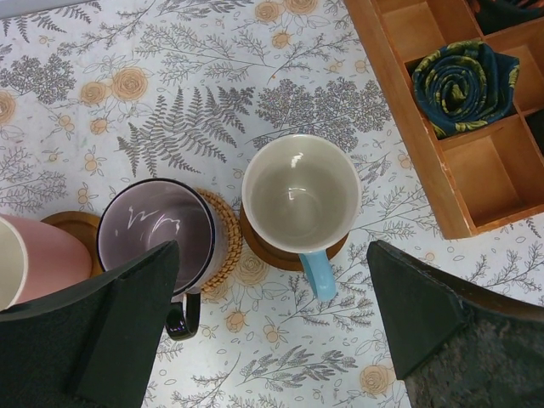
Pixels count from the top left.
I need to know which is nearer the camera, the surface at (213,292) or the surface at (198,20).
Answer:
the surface at (213,292)
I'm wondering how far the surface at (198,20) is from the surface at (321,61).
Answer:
approximately 14.8 cm
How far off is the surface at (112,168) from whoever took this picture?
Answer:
approximately 34.8 cm
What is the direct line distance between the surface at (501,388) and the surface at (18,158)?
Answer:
approximately 43.7 cm
